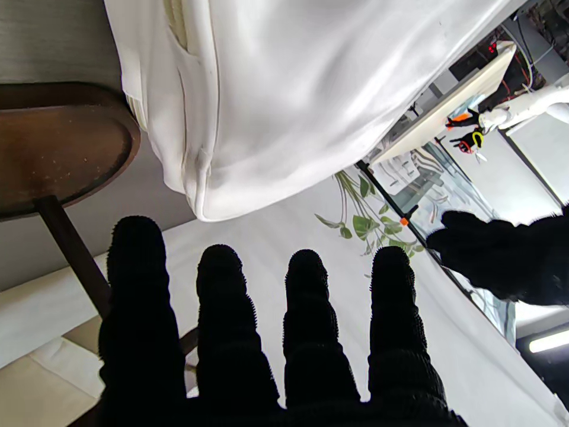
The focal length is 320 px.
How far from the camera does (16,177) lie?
201mm

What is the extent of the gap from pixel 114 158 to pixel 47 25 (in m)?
0.109

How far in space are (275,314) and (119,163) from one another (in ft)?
1.389

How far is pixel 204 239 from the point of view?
1.978 ft

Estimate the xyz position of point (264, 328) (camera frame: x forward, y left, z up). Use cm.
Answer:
(56.7, 3.4, -20.0)

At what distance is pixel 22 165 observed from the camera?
0.196 m

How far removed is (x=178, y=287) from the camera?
521mm

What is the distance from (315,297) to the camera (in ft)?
0.436

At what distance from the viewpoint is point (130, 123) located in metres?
0.217

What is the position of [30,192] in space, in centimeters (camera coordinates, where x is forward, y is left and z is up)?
(22.3, 17.2, 1.4)

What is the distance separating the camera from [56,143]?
196 mm

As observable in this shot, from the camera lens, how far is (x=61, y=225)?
0.234m

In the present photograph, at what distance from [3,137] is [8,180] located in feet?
0.132

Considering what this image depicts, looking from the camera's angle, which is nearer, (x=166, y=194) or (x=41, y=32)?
(x=41, y=32)

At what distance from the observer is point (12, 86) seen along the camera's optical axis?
162 millimetres

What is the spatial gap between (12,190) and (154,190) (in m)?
0.175

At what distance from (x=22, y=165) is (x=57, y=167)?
23mm

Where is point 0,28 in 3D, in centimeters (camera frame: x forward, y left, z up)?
(13.9, 12.2, 7.9)

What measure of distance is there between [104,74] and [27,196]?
4.08 inches

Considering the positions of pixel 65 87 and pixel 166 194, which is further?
pixel 166 194
